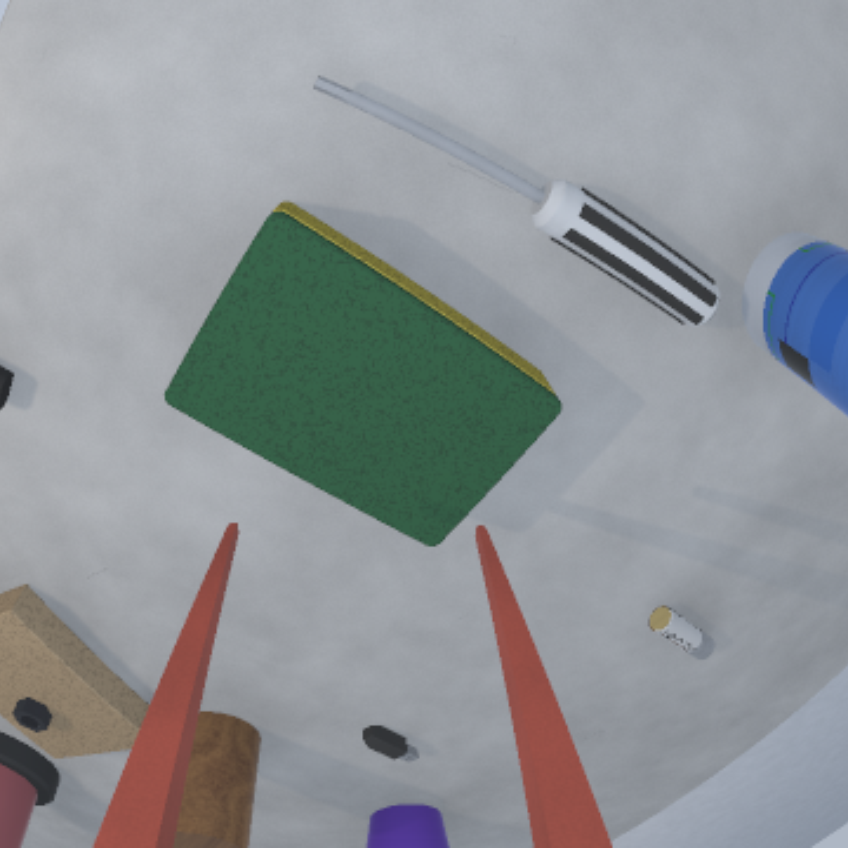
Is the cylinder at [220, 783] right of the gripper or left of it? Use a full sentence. To bring the tool in line with the cylinder at [220, 783], nudge it left.
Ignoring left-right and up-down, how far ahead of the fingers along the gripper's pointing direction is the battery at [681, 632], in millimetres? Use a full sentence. The approach-axis offset between the TCP and the battery at [681, 632] is 50 millimetres.
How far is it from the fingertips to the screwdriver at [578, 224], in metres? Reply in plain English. Straight-line range from the fingertips to the screwdriver at [578, 224]: 0.11 metres.
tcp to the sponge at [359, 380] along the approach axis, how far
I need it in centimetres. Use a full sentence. Along the gripper's pointing direction, the sponge at [359, 380] lies ahead of the fingertips by 4 centimetres.
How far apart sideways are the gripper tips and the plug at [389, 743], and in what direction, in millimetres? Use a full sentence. The lateral move that lines the hand up with the plug at [389, 743] is 17 millimetres right.
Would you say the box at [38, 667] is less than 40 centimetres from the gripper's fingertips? yes
